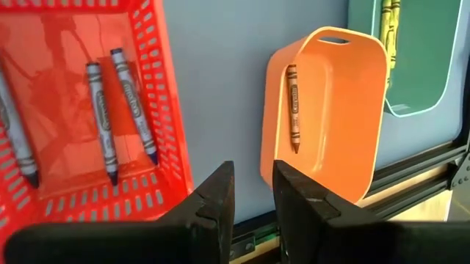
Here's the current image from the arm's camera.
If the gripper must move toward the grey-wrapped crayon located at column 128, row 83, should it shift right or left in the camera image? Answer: left
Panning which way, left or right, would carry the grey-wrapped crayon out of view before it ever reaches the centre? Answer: right
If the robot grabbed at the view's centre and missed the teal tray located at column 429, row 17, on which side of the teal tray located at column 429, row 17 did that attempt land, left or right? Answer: left
